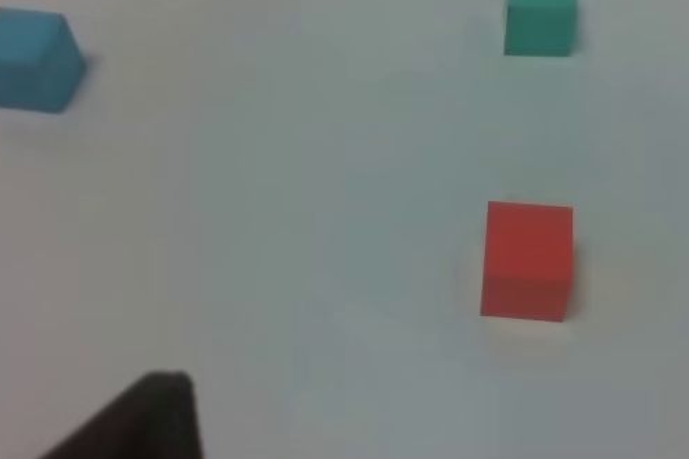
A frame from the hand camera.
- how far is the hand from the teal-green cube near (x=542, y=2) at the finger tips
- about 0.403 m
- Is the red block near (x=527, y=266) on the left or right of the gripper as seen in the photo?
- right
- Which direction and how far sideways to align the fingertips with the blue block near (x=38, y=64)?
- left by 0.208 m
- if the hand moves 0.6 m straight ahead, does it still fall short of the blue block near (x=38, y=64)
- no
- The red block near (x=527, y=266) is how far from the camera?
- about 0.375 m
